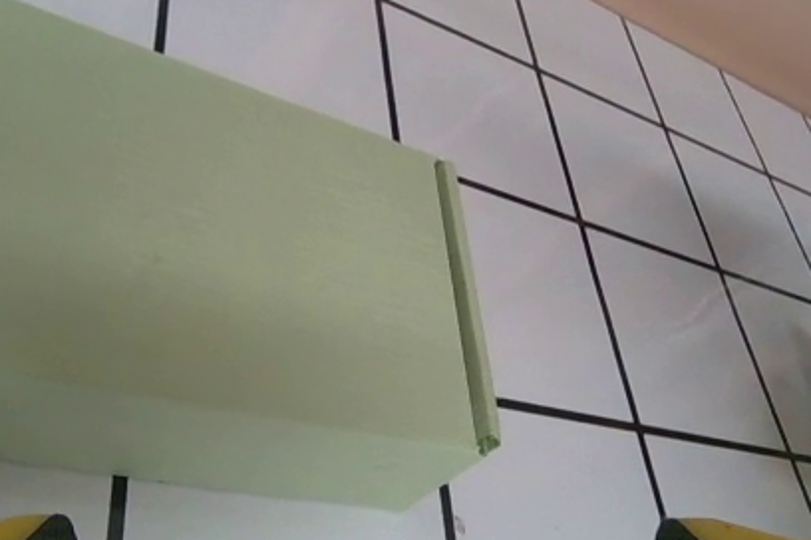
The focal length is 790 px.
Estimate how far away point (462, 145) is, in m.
0.342
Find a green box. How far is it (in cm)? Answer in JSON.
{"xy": [130, 265], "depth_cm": 17.7}
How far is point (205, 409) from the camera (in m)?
0.170
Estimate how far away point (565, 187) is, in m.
0.369
